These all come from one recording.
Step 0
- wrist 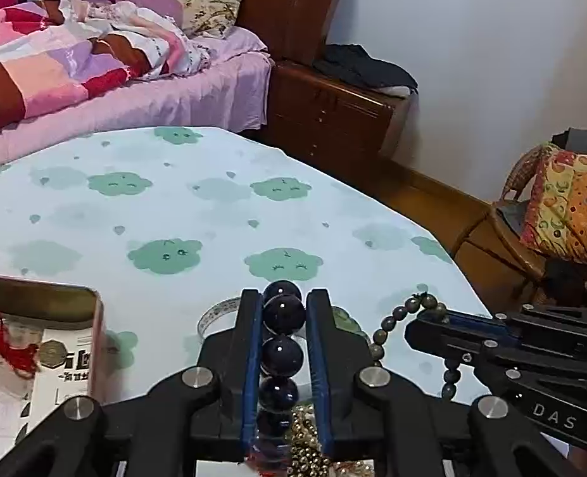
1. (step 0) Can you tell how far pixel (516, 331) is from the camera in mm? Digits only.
185
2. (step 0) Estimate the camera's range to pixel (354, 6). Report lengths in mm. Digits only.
1532
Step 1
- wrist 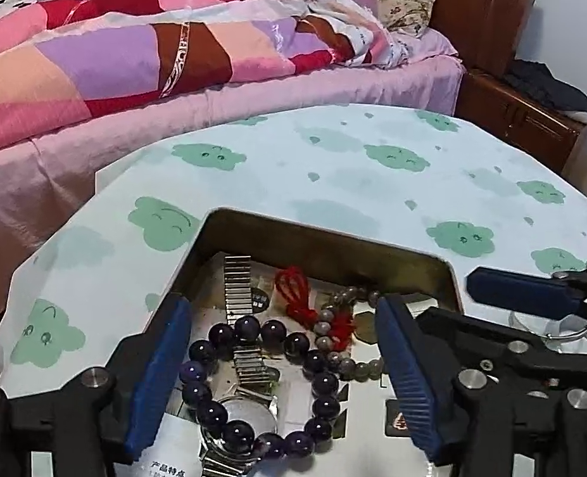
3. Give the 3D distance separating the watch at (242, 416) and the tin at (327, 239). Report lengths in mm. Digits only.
111
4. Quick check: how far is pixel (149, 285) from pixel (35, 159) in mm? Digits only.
522
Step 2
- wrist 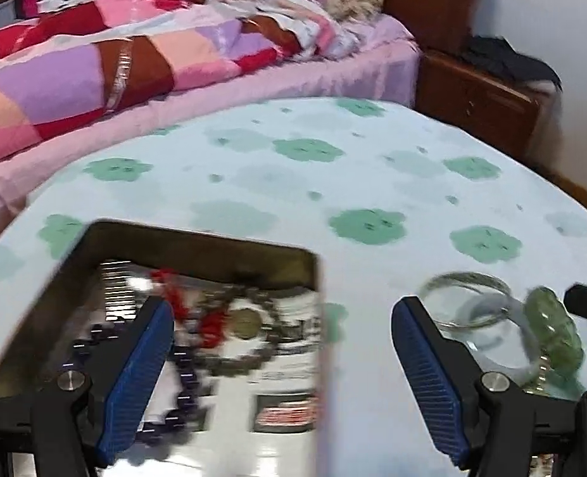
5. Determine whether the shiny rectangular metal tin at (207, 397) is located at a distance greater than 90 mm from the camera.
Yes
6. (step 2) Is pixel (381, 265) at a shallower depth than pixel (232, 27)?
Yes
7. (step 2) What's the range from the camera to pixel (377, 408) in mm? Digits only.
199
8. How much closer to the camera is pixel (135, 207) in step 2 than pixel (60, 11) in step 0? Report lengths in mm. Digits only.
792
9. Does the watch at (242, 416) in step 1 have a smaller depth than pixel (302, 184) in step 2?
Yes
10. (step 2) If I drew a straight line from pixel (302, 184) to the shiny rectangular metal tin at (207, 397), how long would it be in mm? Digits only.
212
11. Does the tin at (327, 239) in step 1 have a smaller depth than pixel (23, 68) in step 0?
Yes
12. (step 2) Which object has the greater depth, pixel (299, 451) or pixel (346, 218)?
pixel (346, 218)
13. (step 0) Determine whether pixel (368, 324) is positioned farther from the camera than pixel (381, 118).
No
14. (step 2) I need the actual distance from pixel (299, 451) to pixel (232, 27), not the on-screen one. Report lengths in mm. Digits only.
1114
